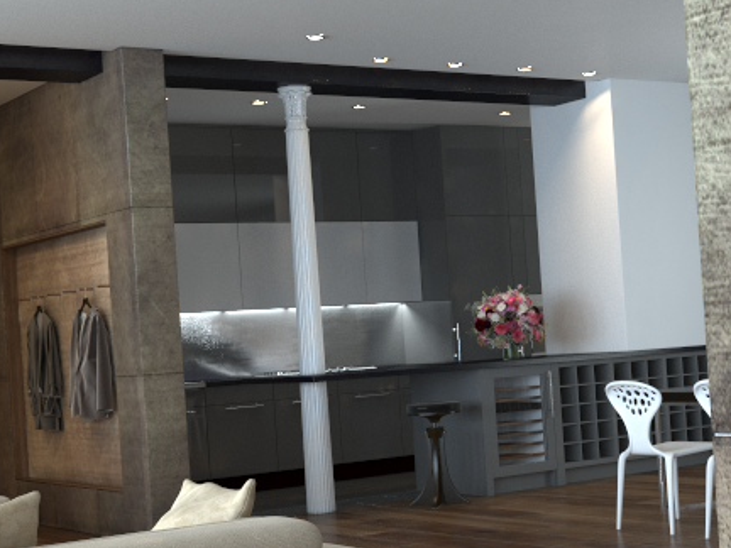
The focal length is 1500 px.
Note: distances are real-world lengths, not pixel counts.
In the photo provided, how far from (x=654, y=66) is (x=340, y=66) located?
2.31 metres

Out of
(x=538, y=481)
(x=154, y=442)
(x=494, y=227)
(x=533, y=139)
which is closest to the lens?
(x=154, y=442)

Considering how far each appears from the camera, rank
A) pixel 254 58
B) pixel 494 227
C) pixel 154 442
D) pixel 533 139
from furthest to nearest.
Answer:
pixel 494 227
pixel 533 139
pixel 254 58
pixel 154 442

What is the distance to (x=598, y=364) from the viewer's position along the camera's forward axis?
11.2 meters

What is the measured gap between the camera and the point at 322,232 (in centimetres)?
1294

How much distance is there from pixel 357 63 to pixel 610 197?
236 cm

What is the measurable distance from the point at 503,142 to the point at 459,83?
2.72 meters

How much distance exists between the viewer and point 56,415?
1053 cm

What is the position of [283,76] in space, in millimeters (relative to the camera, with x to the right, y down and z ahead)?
(-536, -1305, 10097)

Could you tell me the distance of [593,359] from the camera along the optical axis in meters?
11.0

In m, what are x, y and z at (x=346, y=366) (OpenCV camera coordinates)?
(-0.16, 0.80, 12.98)

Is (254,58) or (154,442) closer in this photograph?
(154,442)

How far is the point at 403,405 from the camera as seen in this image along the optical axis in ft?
41.8

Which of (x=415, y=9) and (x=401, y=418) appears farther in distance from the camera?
(x=401, y=418)

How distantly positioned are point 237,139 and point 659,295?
3.74 metres

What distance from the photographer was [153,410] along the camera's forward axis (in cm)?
913

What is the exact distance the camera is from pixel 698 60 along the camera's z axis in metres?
1.71

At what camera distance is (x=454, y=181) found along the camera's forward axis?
13194 millimetres

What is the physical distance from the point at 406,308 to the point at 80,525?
177 inches

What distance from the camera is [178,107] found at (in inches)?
455

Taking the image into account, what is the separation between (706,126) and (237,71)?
8.39m

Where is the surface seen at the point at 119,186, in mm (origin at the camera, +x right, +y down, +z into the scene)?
(-1483, -524, 9290)

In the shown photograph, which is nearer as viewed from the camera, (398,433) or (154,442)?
(154,442)
